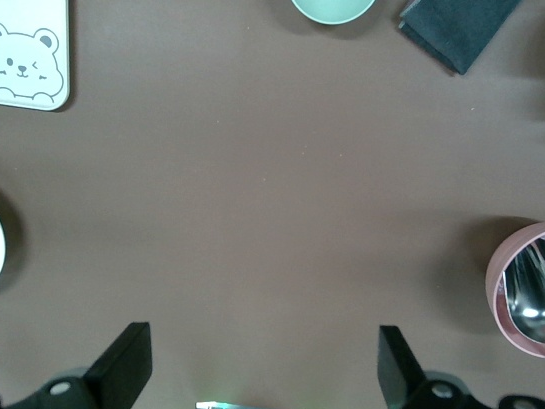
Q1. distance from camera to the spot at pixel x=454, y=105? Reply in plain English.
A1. The spot at pixel x=454, y=105 has a depth from the camera of 20.6 in.

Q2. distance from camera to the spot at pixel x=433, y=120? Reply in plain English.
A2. The spot at pixel x=433, y=120 has a depth from the camera of 20.9 in.

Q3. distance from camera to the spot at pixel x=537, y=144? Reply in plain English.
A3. The spot at pixel x=537, y=144 has a depth from the camera of 20.8 in.

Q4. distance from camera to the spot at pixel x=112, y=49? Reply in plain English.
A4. The spot at pixel x=112, y=49 has a depth from the camera of 21.5 in.

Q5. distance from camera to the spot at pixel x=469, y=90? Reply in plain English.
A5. The spot at pixel x=469, y=90 has a depth from the camera of 20.3 in.

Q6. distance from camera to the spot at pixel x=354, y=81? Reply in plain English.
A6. The spot at pixel x=354, y=81 has a depth from the camera of 20.8 in.

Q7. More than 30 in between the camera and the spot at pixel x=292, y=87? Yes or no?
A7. no

